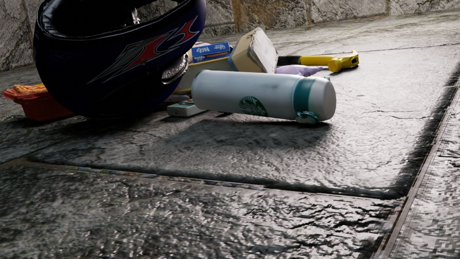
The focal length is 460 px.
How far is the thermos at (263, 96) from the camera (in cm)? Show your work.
Opposite edges: (190, 91), (336, 102)
True size across the line of sight ≈ 21.7 cm
Apparent size = √((336 - 190)² + (102 - 91)²) = 146 px
Distance = focal length × true size / apparent size = 460 × 21.7 / 146 = 68.4 cm
